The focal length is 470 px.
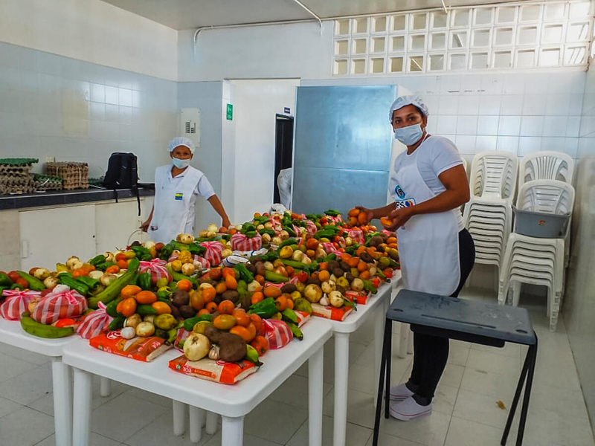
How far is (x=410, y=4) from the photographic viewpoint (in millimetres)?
4652

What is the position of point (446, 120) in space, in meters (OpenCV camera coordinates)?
(1.55, -1.06, 4.86)

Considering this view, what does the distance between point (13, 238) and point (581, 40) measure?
17.1 ft

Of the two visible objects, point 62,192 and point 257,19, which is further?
point 257,19

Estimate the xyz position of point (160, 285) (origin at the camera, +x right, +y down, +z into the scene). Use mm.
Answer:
(-501, 229, 1706)

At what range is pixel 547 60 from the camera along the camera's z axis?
452 cm

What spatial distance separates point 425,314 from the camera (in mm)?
1797

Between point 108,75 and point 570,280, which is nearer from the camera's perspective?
point 570,280

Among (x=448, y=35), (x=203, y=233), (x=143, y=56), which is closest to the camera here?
(x=203, y=233)

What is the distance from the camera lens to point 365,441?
2199 millimetres

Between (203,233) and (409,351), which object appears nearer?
(203,233)

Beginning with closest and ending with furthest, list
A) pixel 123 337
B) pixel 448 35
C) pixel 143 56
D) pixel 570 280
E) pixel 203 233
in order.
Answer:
pixel 123 337 < pixel 203 233 < pixel 570 280 < pixel 448 35 < pixel 143 56

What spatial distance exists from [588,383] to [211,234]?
2.30m

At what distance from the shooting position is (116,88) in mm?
5277

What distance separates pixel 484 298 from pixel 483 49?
2.46 m

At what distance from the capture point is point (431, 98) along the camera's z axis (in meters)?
4.88

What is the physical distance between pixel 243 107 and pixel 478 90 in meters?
3.08

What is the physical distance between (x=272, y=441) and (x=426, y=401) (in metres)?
0.80

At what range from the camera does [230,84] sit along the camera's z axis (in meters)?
6.03

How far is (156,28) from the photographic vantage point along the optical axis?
578 cm

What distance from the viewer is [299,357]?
4.53ft

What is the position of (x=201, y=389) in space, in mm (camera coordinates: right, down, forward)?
(-237, 414, 1158)

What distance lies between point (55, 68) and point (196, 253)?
134 inches
